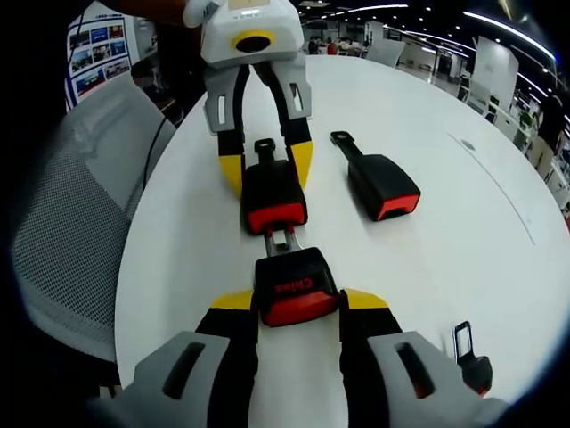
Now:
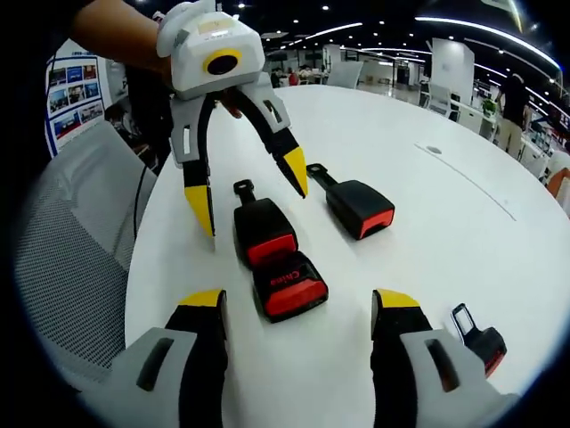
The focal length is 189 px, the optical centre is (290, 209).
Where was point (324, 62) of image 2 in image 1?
[365, 37]
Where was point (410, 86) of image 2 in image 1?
[450, 78]
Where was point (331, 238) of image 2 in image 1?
[346, 213]
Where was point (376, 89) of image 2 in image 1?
[416, 73]
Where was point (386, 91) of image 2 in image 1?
[425, 77]
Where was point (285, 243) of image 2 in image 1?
[292, 213]
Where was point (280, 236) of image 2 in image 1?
[289, 204]
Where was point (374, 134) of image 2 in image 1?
[408, 114]
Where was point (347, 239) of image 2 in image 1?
[363, 218]
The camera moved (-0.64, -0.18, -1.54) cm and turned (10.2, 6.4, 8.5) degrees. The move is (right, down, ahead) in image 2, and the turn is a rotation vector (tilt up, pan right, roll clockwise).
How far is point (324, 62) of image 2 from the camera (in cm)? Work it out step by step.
In image 1: (365, 37)
Lens distortion: too large to triangulate
Depth: about 478.9 cm
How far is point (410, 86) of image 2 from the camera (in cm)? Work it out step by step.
In image 1: (450, 78)
Lens distortion: too large to triangulate
Depth: about 389.7 cm
